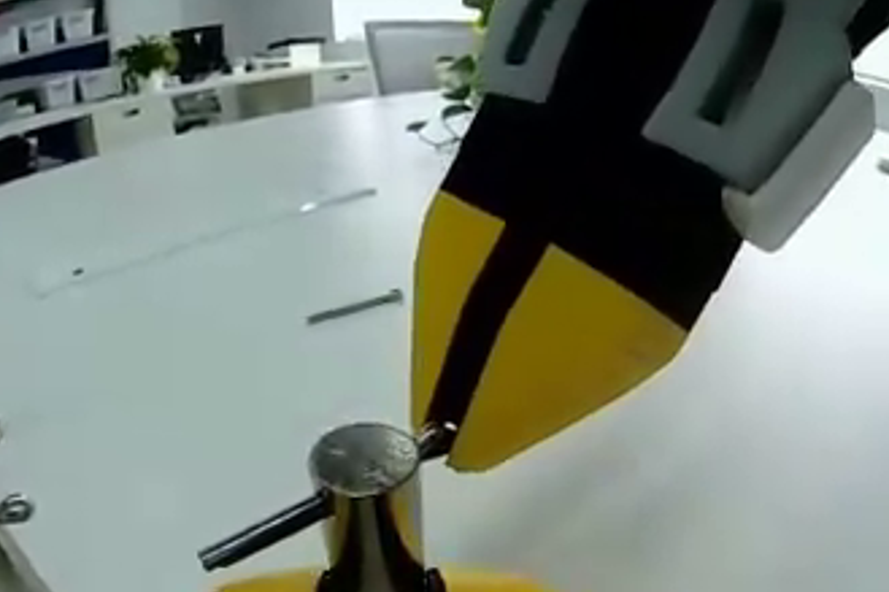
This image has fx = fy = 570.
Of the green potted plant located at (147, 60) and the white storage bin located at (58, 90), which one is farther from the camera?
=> white storage bin
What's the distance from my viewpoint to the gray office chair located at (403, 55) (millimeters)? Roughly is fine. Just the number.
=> 1543
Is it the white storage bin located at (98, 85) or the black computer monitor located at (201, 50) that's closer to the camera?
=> black computer monitor
